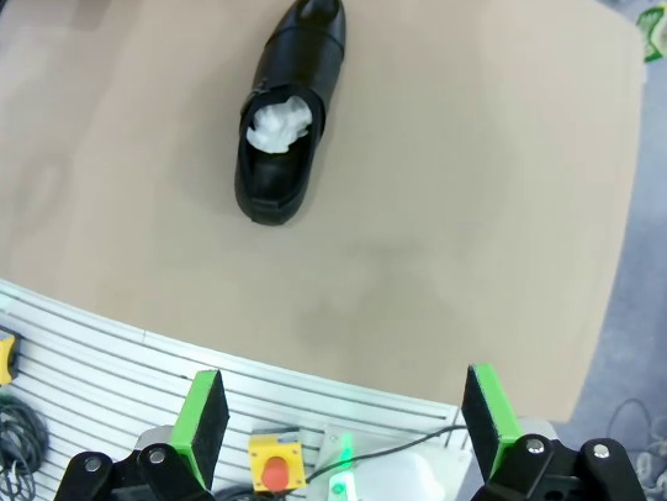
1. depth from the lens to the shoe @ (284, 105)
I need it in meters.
0.415 meters
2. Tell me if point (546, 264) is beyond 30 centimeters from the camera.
yes
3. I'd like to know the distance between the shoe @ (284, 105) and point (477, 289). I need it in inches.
11.7 inches
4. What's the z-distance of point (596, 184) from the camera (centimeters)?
51.1 centimeters
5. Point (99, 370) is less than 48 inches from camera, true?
yes
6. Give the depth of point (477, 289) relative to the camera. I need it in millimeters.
503 millimeters
